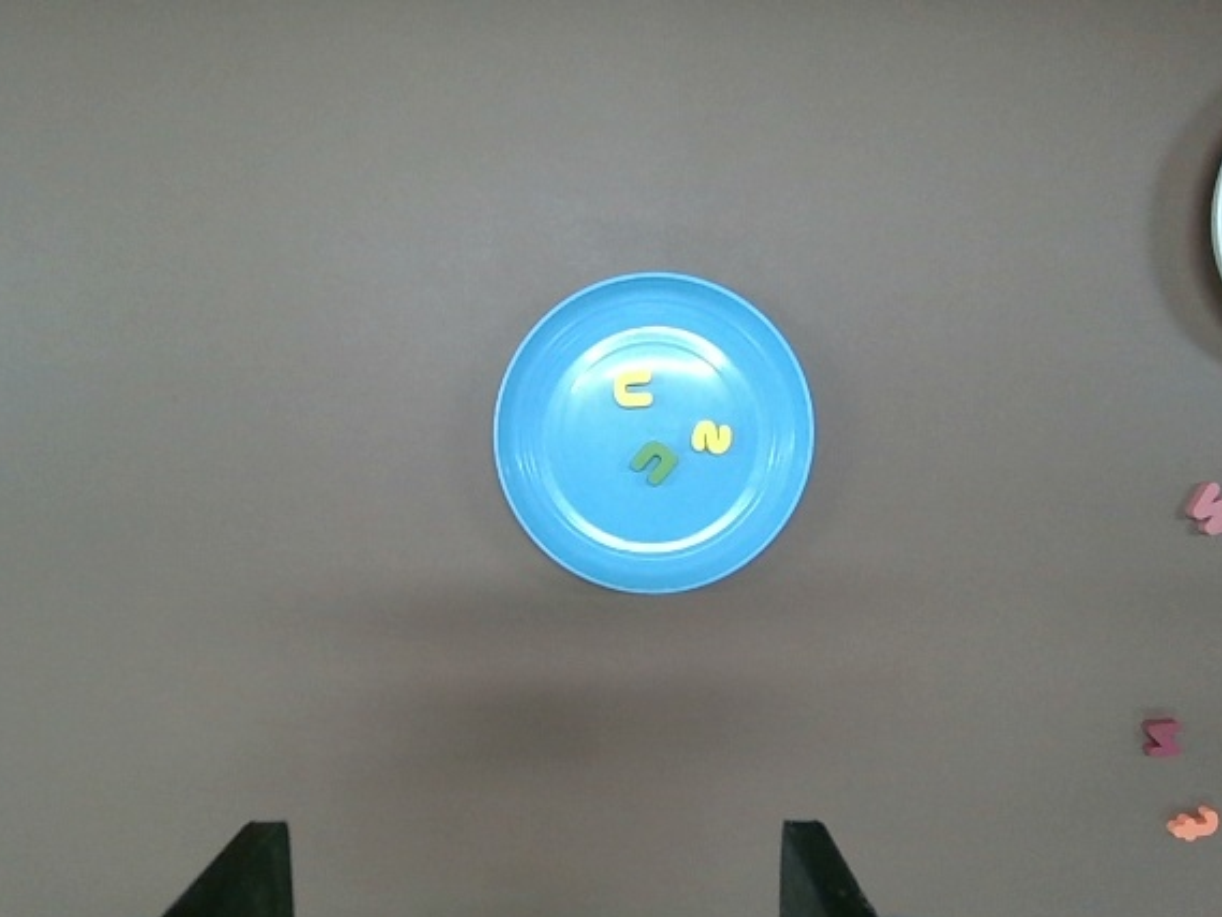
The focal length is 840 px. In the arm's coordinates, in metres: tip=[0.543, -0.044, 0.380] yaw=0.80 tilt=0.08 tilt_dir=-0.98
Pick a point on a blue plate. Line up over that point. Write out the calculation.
Blue plate: pixel (653, 419)
Spot straight below the gripper: (584, 526)
Gap right in the image ≈ 0.045 m
Gap up in the image ≈ 0.067 m
Image right, in the arm's axes = (cos(yaw), sin(yaw)) = (cos(0.80), sin(0.80)) = (0.697, 0.717)
Image up, in the arm's axes = (-sin(yaw), cos(yaw)) = (-0.717, 0.697)
Move = gap right · image right + gap up · image up = 0.045 · (0.697, 0.717) + 0.067 · (-0.717, 0.697) = (-0.017, 0.079) m
Goal = tip + move = (0.543, -0.044) + (-0.017, 0.079) = (0.526, 0.035) m
Distance to move = √((-0.017)² + 0.079²) = 0.081 m
Lined up already (within 0.02 m)? 0.081 ≥ 0.02, so no
